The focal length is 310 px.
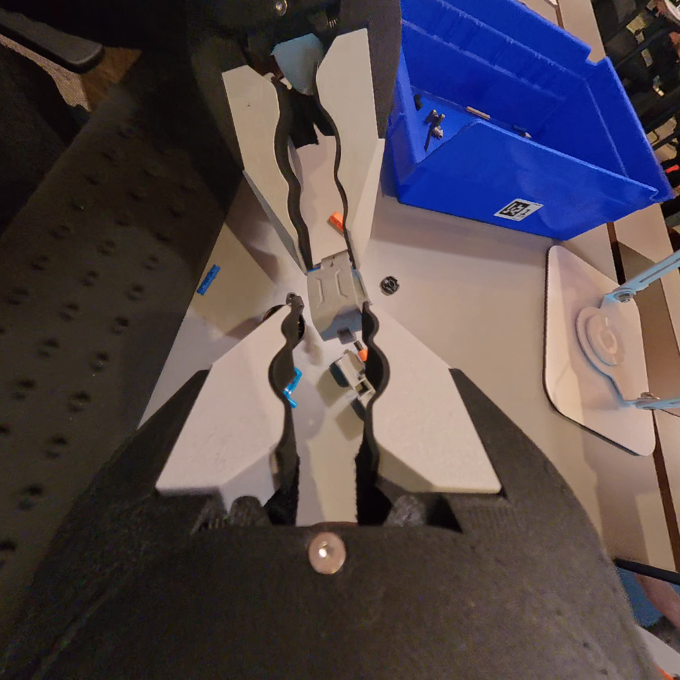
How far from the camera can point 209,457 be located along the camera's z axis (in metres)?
0.07

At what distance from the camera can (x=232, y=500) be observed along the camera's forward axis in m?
0.06

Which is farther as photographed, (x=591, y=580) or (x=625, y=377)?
(x=625, y=377)

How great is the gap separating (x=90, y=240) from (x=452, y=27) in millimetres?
419

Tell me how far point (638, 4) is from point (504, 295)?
2.59 metres

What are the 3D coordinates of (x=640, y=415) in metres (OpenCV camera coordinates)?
(0.339, 0.085, 0.368)

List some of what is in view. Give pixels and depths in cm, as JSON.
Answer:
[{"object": "blue plastic bin", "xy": [523, 172], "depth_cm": 28.4}]

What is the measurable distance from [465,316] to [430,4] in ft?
1.05

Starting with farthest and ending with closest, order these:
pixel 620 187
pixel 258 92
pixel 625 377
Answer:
pixel 625 377, pixel 620 187, pixel 258 92

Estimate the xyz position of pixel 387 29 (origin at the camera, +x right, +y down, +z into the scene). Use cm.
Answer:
(1.9, -12.9, 12.9)

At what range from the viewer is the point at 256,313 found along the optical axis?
0.23 m

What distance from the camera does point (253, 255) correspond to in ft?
0.78

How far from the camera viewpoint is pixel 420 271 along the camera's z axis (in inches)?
12.02

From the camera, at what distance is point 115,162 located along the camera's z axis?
0.20 m

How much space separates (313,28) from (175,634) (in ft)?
0.65

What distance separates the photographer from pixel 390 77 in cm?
13.6

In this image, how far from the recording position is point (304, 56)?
0.498ft

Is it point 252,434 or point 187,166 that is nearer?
point 252,434
